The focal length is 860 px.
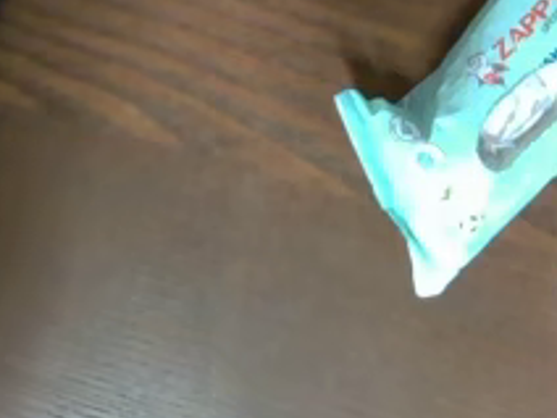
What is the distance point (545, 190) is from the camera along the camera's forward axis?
1.136ft

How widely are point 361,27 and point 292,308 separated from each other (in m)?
0.115

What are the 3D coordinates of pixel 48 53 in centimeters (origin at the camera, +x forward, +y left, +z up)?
(35.1, 9.5, 6.3)

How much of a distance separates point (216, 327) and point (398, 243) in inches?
3.16

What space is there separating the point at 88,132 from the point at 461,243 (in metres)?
0.154

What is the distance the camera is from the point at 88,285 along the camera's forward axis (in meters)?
0.346

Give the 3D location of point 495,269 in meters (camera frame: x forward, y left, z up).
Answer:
(0.345, -0.085, -0.025)

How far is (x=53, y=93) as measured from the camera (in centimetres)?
35.0

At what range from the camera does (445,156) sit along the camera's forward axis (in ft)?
1.000

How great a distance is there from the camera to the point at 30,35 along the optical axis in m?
0.351

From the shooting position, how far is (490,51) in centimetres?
31.2

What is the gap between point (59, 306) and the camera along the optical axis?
0.346 m

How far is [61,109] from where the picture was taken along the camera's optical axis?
13.77 inches

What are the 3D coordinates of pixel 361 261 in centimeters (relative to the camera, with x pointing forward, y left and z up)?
(34.5, -3.3, -2.2)

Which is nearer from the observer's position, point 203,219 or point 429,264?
point 429,264

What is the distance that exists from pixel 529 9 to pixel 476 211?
2.89 inches

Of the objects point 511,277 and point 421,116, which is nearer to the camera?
point 421,116

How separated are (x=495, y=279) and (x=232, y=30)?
0.476 feet

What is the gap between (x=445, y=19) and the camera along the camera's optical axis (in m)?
0.350

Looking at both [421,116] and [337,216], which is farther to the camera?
[337,216]

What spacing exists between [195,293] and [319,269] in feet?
0.167
